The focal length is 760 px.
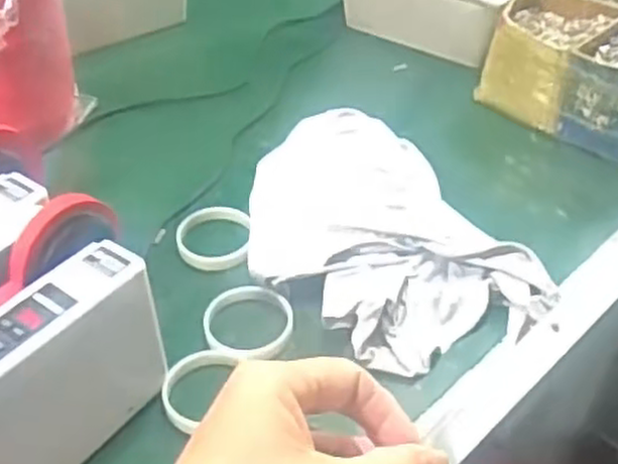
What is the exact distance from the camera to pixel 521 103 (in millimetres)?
979

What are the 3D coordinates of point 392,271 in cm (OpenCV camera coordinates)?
(8.0, 3.8, 73.5)

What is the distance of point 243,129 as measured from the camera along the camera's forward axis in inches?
39.17

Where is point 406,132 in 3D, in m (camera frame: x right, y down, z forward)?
(0.131, -0.133, 1.031)

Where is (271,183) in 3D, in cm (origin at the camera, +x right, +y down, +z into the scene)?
(-4.1, -5.4, 84.5)

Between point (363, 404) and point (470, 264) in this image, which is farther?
point (470, 264)

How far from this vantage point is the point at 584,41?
0.937 meters

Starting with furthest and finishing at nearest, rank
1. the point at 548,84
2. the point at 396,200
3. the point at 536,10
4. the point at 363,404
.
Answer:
the point at 536,10 > the point at 548,84 > the point at 396,200 > the point at 363,404

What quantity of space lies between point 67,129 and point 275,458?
83.5 centimetres

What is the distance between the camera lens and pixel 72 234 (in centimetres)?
61.5

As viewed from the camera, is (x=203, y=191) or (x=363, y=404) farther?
(x=203, y=191)

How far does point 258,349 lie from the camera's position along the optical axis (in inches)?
27.85

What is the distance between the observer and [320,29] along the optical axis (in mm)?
1143

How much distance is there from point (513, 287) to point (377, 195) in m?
0.178

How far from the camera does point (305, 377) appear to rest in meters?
0.255

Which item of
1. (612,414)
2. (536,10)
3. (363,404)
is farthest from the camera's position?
(536,10)

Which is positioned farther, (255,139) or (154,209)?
(255,139)

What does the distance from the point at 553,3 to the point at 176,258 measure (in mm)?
612

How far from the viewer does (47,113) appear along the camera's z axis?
3.082 ft

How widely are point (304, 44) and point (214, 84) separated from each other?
0.491ft

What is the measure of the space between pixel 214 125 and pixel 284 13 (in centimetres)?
28.3

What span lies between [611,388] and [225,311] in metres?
0.353

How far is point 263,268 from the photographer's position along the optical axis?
758 mm
